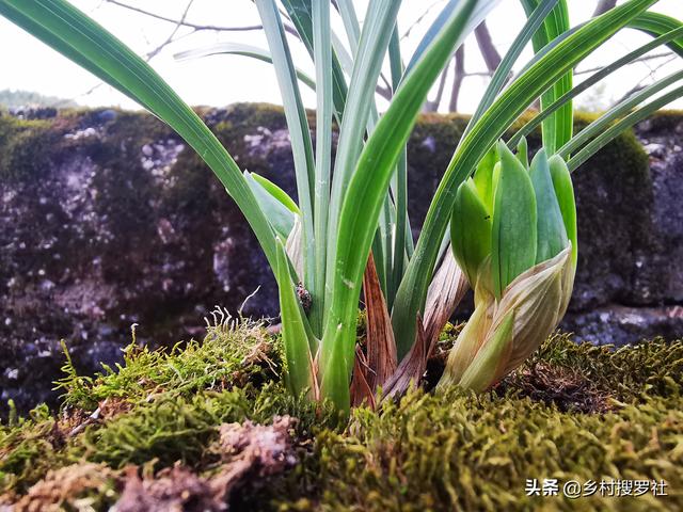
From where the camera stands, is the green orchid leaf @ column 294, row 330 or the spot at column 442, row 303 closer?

green orchid leaf @ column 294, row 330

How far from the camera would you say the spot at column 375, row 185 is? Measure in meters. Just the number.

0.131

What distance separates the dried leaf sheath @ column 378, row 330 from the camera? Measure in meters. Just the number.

0.172

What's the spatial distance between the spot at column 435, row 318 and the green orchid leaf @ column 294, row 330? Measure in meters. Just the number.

0.059

